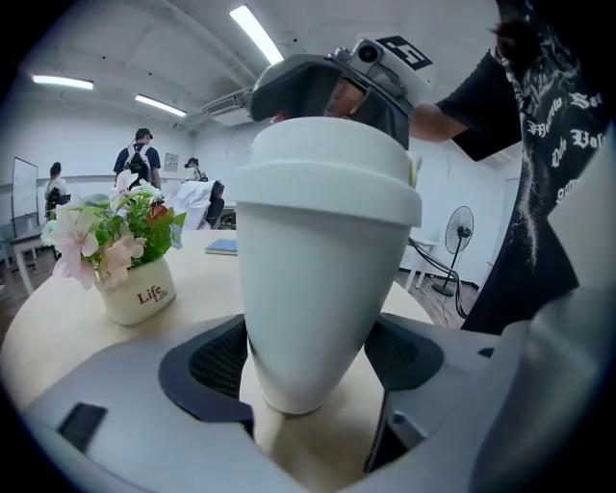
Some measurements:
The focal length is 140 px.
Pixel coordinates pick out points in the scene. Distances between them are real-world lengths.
Query: I want to know how far point [313, 223] is from point [389, 225].
Result: 19mm
Query: Find the depth of point [423, 291].
A) 2072mm
B) 8826mm
C) 5445mm
D) 3359mm
Result: A) 2072mm
Query: At what distance from the camera does point [313, 223] appear?
A) 31mm
B) 61mm
C) 227mm
D) 117mm
Result: A) 31mm
Query: Depth of the white travel cup seen at [322, 288] from the viewer?
A) 17mm
B) 54mm
C) 25mm
D) 37mm
Result: D) 37mm
